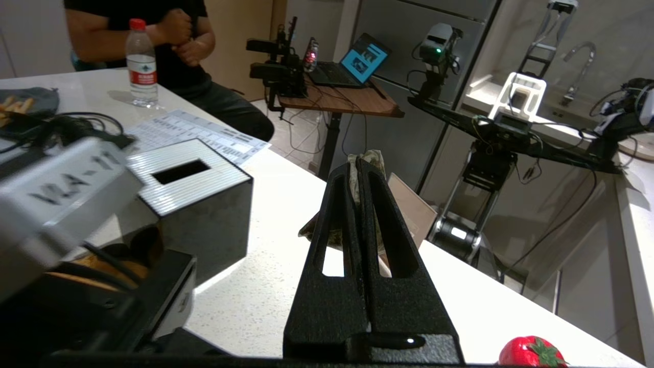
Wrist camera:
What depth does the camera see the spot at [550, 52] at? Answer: From the viewpoint of this photo, the spot at [550, 52] is 118.7 centimetres away.
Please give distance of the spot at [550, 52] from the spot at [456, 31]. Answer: From the spot at [550, 52] to the spot at [456, 31] it is 34.5 centimetres.
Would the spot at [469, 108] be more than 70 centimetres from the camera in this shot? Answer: yes
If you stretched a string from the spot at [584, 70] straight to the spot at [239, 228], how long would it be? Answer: The Euclidean distance from the spot at [584, 70] to the spot at [239, 228] measures 188.6 centimetres.
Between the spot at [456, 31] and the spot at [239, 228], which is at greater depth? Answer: Looking at the spot at [456, 31] and the spot at [239, 228], the one further back is the spot at [456, 31].
